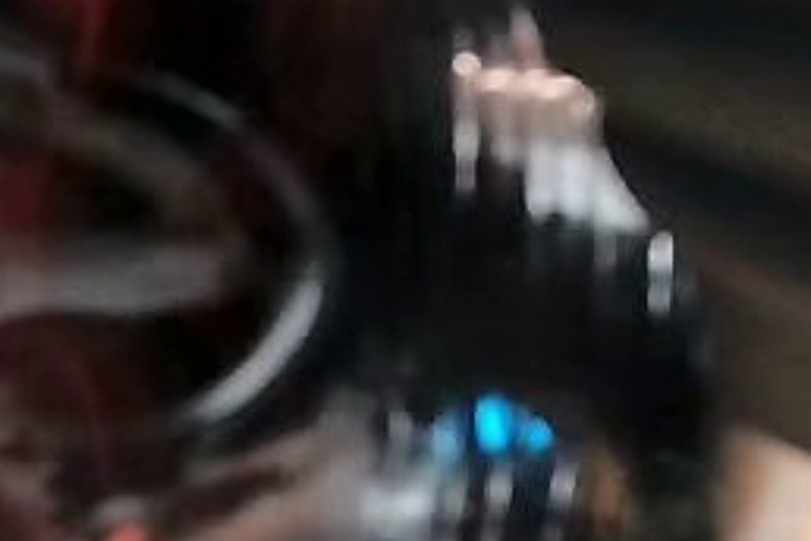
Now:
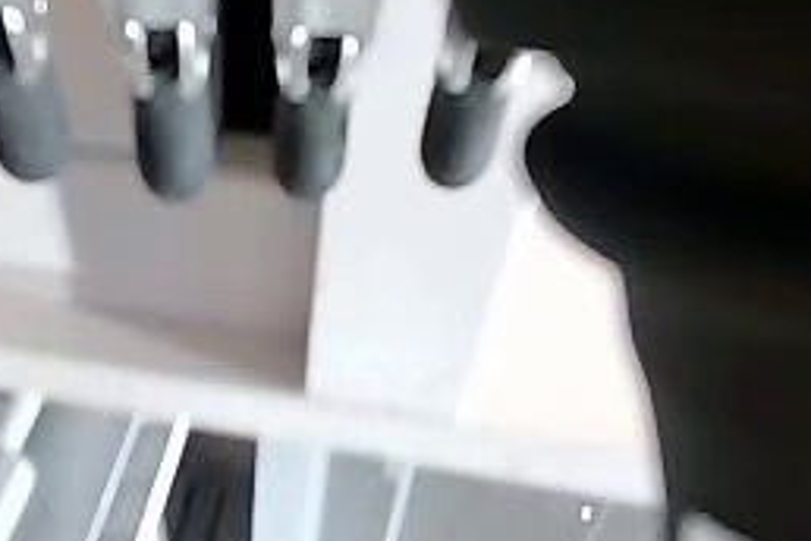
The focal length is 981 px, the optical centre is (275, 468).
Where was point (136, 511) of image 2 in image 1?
hidden
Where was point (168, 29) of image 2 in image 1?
moved
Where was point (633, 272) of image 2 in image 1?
on the gripper
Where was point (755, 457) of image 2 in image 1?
on the gripper
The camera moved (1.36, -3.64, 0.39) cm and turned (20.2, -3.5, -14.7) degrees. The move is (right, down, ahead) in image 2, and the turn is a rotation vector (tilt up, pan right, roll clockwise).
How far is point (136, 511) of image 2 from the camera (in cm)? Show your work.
In image 1: hidden, so can't triangulate
Depth by eye: about 46.9 cm
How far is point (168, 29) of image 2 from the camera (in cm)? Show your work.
In image 1: it moved, so can't triangulate
Depth by eye: about 14.4 cm
